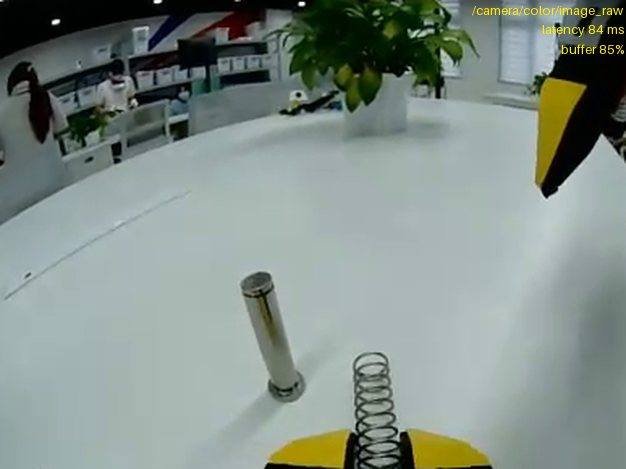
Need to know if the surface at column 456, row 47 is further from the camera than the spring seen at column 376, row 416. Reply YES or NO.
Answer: YES.
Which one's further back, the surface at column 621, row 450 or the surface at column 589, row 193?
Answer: The surface at column 589, row 193.
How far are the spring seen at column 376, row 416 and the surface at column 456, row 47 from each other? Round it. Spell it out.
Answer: Seventy-four centimetres.
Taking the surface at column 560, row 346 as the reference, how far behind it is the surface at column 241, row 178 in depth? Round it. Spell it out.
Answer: Thirty-four centimetres.
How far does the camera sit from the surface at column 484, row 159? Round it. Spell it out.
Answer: Forty-six centimetres.
